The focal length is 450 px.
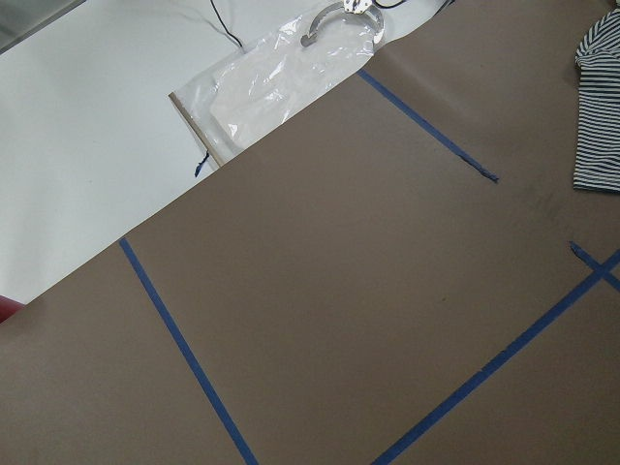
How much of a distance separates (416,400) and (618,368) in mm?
194

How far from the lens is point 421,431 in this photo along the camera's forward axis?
43.5 cm

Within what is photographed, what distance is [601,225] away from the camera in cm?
49.0

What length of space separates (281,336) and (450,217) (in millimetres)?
238

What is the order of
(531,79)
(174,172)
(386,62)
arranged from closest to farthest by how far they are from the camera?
(531,79)
(386,62)
(174,172)

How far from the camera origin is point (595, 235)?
0.487 m

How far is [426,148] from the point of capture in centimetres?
57.0

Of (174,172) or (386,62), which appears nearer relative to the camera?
(386,62)

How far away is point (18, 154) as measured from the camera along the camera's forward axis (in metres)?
0.834

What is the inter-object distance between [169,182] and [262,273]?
1.006 feet

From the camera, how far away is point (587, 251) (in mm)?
481

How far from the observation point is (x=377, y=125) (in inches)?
23.55

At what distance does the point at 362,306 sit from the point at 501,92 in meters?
0.339

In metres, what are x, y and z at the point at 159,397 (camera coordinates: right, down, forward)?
(-0.165, 0.178, 0.492)

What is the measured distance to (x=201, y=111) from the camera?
800 mm

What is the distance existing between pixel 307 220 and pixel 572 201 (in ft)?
0.995

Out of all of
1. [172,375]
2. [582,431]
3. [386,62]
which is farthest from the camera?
[386,62]

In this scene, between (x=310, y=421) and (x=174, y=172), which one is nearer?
(x=310, y=421)

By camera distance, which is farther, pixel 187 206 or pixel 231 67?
pixel 231 67

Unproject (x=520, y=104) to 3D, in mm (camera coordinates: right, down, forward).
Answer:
(268, -167, 575)

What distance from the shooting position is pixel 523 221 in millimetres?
508

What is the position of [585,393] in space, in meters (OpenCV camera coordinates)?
(0.260, 0.150, 0.424)

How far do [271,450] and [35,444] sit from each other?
268 millimetres
